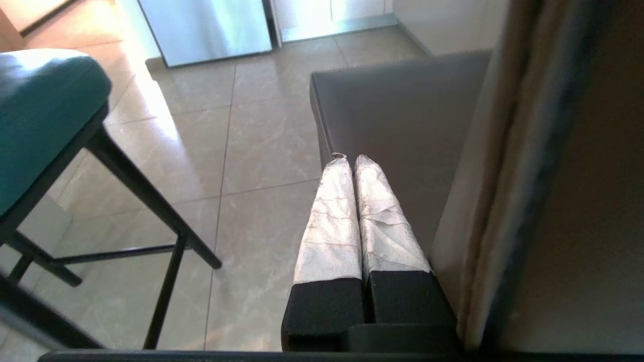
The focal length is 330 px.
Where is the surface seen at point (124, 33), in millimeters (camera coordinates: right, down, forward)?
(-1508, -1154, 2446)

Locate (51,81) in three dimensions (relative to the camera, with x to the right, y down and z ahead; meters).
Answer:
(-0.358, -0.138, 0.425)

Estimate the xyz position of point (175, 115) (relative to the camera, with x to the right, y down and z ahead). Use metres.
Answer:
(-0.709, -0.337, 1.559)

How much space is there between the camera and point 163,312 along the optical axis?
0.646 meters

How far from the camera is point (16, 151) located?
1.155 feet

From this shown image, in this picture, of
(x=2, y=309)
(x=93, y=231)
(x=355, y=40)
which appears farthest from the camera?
(x=355, y=40)

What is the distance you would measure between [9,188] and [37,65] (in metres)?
0.206

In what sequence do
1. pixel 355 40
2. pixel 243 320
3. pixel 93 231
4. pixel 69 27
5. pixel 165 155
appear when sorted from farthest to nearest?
pixel 69 27 > pixel 355 40 > pixel 165 155 > pixel 93 231 > pixel 243 320

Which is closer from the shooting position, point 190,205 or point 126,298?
point 126,298

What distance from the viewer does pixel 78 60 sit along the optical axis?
1.559 ft

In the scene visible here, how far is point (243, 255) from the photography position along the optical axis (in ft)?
3.119

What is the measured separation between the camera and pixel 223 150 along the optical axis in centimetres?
132.6

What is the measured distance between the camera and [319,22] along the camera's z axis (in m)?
1.984

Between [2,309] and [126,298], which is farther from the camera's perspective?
[126,298]

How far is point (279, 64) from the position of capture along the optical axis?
1835 mm

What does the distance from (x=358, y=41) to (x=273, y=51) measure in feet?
1.691

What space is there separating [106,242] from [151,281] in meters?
0.257

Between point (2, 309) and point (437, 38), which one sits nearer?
point (2, 309)

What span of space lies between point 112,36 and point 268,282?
254.9 cm

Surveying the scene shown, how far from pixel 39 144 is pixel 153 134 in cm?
118.3

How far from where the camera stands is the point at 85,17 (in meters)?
2.809

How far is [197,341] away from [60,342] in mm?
399

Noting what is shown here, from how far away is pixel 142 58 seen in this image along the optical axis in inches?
83.05
